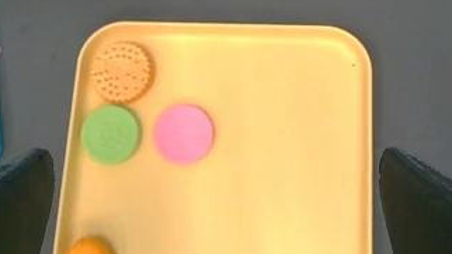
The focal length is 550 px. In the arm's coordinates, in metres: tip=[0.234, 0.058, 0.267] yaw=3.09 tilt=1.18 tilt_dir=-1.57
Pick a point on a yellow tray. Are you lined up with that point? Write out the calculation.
Yellow tray: pixel (239, 243)
Spot straight below the gripper: (259, 220)
Error right in the image ≈ -0.014 m
Error up in the image ≈ -0.016 m
Image right, in the arm's axes = (cos(yaw), sin(yaw)) = (cos(3.09), sin(3.09)) = (-0.999, 0.052)
Image up, in the arm's axes = (-sin(yaw), cos(yaw)) = (-0.052, -0.999)
Move = error right × image right + error up × image up = -0.014 × (-0.999, 0.052) + (-0.016) × (-0.052, -0.999) = (0.015, 0.015) m
New position = tip + move = (0.234, 0.058) + (0.015, 0.015) = (0.249, 0.073) m
Distance to move = √(0.015² + 0.015²) = 0.021 m
Lined up (within 0.02 m)? 0.021 ≥ 0.02, so no
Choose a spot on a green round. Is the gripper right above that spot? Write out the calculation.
Green round: pixel (111, 131)
Spot straight below the gripper: (259, 220)
Error right in the image ≈ -0.108 m
Error up in the image ≈ 0.064 m
Image right, in the arm's axes = (cos(yaw), sin(yaw)) = (cos(3.09), sin(3.09)) = (-0.999, 0.052)
Image up, in the arm's axes = (-sin(yaw), cos(yaw)) = (-0.052, -0.999)
Move = error right × image right + error up × image up = -0.108 × (-0.999, 0.052) + 0.064 × (-0.052, -0.999) = (0.105, -0.070) m
New position = tip + move = (0.234, 0.058) + (0.105, -0.070) = (0.339, -0.012) m
Distance to move = √(0.105² + (-0.070)²) = 0.126 m
Lined up (within 0.02 m)? 0.126 ≥ 0.02, so no
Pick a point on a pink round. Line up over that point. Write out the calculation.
Pink round: pixel (183, 129)
Spot straight below the gripper: (259, 220)
Error right in the image ≈ -0.055 m
Error up in the image ≈ 0.065 m
Image right, in the arm's axes = (cos(yaw), sin(yaw)) = (cos(3.09), sin(3.09)) = (-0.999, 0.052)
Image up, in the arm's axes = (-sin(yaw), cos(yaw)) = (-0.052, -0.999)
Move = error right × image right + error up × image up = -0.055 × (-0.999, 0.052) + 0.065 × (-0.052, -0.999) = (0.052, -0.068) m
New position = tip + move = (0.234, 0.058) + (0.052, -0.068) = (0.286, -0.010) m
Distance to move = √(0.052² + (-0.068)²) = 0.086 m
Lined up before moving (within 0.02 m)? 0.086 ≥ 0.02, so no
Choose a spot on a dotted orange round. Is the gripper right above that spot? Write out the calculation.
Dotted orange round: pixel (121, 66)
Spot straight below the gripper: (259, 220)
Error right in the image ≈ -0.103 m
Error up in the image ≈ 0.113 m
Image right, in the arm's axes = (cos(yaw), sin(yaw)) = (cos(3.09), sin(3.09)) = (-0.999, 0.052)
Image up, in the arm's axes = (-sin(yaw), cos(yaw)) = (-0.052, -0.999)
Move = error right × image right + error up × image up = -0.103 × (-0.999, 0.052) + 0.113 × (-0.052, -0.999) = (0.097, -0.118) m
New position = tip + move = (0.234, 0.058) + (0.097, -0.118) = (0.331, -0.060) m
Distance to move = √(0.097² + (-0.118)²) = 0.153 m
Lined up (within 0.02 m)? 0.153 ≥ 0.02, so no
